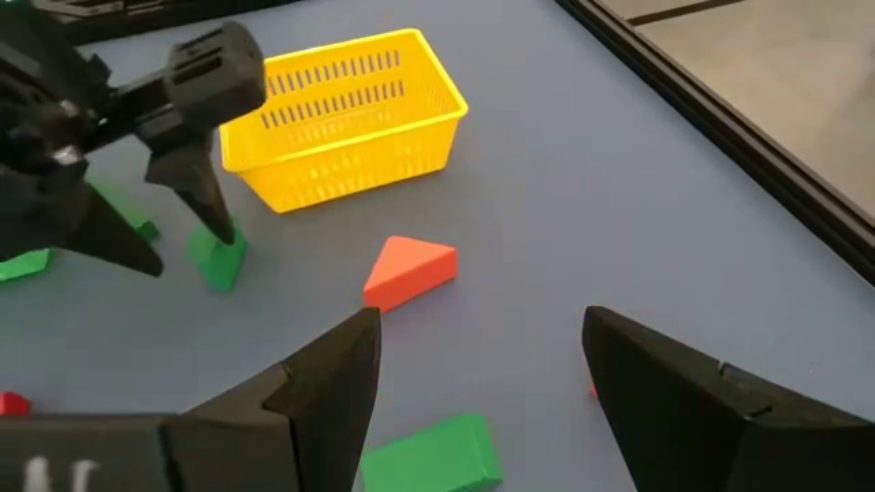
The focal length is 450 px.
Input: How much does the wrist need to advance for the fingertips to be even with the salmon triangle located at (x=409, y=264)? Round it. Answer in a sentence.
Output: The approach depth from the fingertips to the salmon triangle located at (x=409, y=264) is about 0.13 m.
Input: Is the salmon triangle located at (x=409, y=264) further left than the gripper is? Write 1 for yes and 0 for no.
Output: 1
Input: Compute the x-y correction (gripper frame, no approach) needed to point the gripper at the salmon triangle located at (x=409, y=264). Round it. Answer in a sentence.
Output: The alignment correction needed for the salmon triangle located at (x=409, y=264) in the gripper's frame is 0.03 m left and 0.04 m down.
